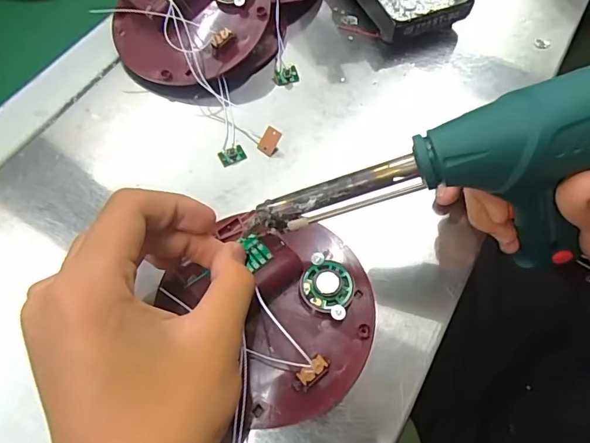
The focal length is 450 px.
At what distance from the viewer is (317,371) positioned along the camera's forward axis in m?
0.23

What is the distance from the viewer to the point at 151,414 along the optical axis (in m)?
0.16

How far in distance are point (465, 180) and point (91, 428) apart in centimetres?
18.1

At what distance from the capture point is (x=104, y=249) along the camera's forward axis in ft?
0.57

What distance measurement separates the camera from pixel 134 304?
0.17 metres

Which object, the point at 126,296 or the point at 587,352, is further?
the point at 587,352

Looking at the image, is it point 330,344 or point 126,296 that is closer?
point 126,296

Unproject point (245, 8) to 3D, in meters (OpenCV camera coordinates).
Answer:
(-0.037, -0.159, 0.333)

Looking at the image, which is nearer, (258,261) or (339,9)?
(258,261)

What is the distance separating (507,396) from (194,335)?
0.26 meters

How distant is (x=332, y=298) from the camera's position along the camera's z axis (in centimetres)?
24.9

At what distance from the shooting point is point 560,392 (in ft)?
1.05

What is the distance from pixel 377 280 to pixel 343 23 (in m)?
0.22

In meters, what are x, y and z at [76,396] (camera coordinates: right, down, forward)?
(-0.079, 0.063, 0.161)

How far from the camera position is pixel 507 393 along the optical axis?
329 mm

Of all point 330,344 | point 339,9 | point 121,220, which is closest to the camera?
point 121,220

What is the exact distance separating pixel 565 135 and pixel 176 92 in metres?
0.26

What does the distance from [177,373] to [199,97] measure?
229 mm

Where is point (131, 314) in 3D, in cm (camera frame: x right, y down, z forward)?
(-6.3, 3.6, 17.1)

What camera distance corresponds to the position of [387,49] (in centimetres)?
36.5

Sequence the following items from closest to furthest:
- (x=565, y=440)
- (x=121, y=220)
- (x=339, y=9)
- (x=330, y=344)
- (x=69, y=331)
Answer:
(x=69, y=331)
(x=121, y=220)
(x=330, y=344)
(x=565, y=440)
(x=339, y=9)

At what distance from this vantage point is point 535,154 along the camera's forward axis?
187 millimetres

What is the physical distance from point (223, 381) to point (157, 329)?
0.112 ft
